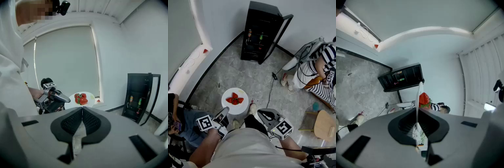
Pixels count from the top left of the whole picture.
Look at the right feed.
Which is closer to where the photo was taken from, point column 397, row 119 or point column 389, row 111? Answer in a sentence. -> Looking at point column 397, row 119 and point column 389, row 111, what sits nearer the lens is point column 397, row 119.
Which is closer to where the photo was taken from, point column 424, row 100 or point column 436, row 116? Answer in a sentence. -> Looking at point column 424, row 100 and point column 436, row 116, what sits nearer the lens is point column 436, row 116.
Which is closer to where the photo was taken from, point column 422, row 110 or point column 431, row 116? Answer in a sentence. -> Looking at point column 422, row 110 and point column 431, row 116, what sits nearer the lens is point column 431, row 116.
